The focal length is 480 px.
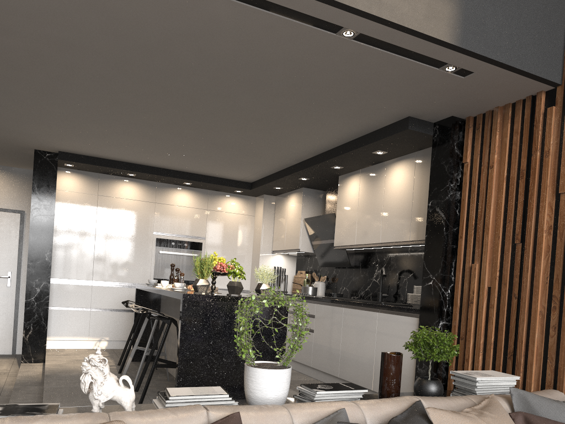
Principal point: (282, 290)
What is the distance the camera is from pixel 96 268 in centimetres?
633

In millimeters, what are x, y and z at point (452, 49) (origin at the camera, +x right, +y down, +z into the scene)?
(947, -1343, 2697)

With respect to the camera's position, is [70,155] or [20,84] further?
[70,155]

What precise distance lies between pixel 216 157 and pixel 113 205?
1.79m

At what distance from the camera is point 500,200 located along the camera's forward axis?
11.1 feet

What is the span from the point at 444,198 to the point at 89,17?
8.71 ft

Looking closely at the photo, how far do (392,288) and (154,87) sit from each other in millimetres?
3060

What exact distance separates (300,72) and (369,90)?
20.8 inches

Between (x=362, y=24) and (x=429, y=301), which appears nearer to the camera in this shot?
(x=362, y=24)

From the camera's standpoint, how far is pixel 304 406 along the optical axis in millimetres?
1894

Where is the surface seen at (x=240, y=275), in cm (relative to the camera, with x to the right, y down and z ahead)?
(-35, -12, 397)

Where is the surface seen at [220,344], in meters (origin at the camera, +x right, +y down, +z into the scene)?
(-0.49, 0.42, 3.80)

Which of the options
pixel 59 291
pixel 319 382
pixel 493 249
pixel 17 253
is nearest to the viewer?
pixel 493 249

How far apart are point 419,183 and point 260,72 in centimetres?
183

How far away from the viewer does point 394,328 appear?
4.20 metres

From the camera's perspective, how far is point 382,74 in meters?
3.06

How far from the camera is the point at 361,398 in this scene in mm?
2554

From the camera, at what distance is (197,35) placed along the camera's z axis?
8.98 ft

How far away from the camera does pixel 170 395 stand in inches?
77.3

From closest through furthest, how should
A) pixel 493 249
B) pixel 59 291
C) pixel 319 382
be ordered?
1. pixel 493 249
2. pixel 319 382
3. pixel 59 291

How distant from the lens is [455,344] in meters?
3.70

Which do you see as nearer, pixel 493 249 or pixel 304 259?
pixel 493 249

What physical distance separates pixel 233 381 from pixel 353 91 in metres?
2.34
